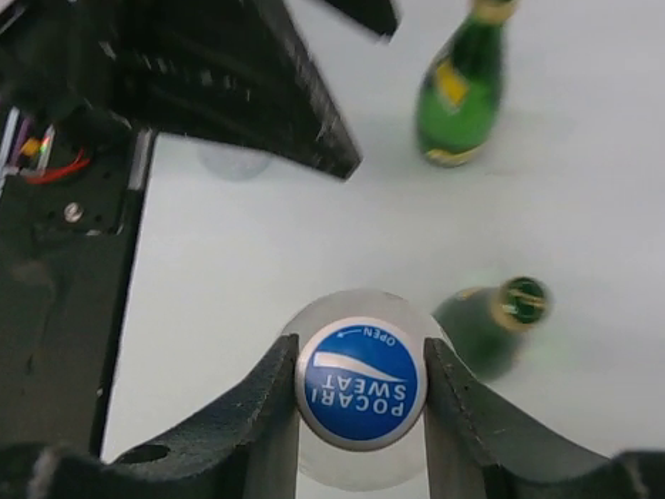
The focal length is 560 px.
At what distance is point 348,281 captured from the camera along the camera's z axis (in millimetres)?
474

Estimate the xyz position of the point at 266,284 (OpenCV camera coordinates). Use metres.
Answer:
(-0.055, 0.030, 0.475)

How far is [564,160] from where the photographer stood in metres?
0.505

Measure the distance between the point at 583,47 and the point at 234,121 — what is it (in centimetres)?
48.2

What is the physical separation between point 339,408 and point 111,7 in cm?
11.5

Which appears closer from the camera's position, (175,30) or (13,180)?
(175,30)

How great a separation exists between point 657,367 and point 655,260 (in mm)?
95

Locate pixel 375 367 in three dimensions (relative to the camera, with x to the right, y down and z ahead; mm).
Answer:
(9, 26, 121)

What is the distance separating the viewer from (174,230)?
0.493 meters

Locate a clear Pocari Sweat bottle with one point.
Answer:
(360, 385)

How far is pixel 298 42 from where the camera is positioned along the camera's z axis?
0.161 metres

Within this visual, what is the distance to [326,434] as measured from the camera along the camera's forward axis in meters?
0.119

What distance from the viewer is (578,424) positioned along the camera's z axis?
43.1cm

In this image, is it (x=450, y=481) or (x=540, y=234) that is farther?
(x=540, y=234)

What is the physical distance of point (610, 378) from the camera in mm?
442

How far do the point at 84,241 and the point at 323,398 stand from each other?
1.394 ft

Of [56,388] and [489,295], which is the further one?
[56,388]

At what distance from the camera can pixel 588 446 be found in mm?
426
